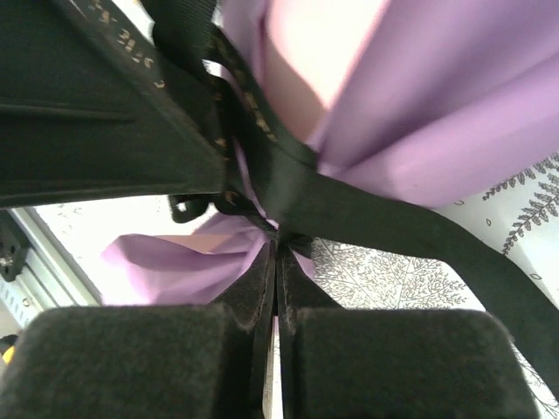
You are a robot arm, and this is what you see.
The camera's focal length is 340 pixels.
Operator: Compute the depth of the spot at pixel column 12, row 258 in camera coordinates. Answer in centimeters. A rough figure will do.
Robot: The camera is 37 centimeters from the spot at pixel column 12, row 258.
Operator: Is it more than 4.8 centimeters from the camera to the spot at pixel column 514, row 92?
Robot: yes
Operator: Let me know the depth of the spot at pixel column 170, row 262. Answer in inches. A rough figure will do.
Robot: 6 inches or so.
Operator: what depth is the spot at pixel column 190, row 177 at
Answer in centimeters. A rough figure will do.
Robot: 12 centimeters, roughly.
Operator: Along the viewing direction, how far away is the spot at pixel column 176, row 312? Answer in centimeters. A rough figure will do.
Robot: 3 centimeters or so.
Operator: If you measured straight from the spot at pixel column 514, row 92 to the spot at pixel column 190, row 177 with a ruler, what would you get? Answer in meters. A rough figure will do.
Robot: It comes to 0.11 meters.
